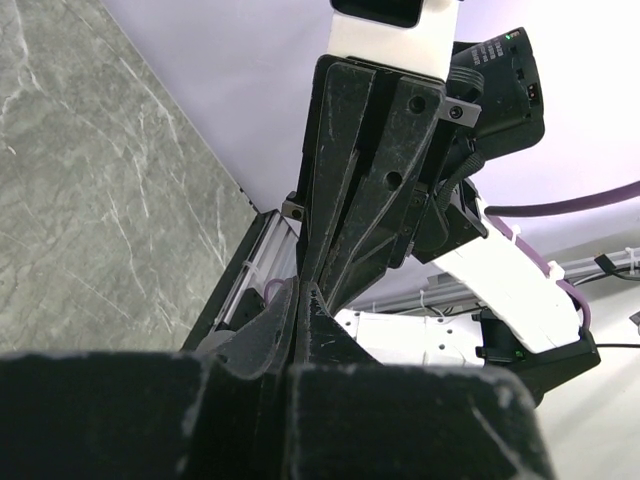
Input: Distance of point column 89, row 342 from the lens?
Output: Roughly 39.6 cm.
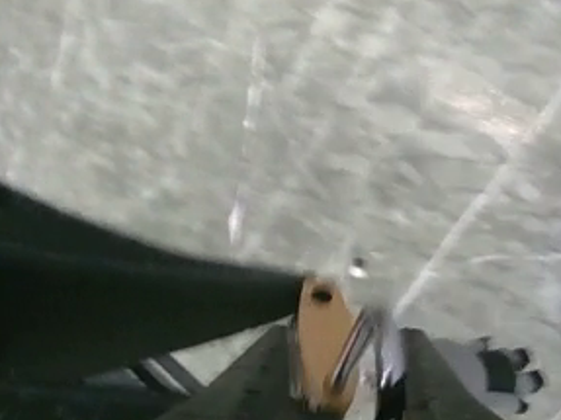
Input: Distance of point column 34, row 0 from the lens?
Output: Roughly 52.7 cm.
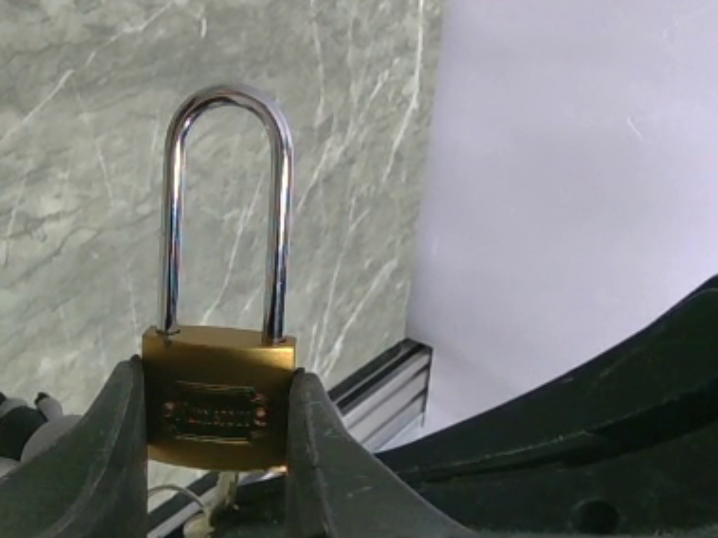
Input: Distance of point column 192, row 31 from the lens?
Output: Roughly 36.3 cm.
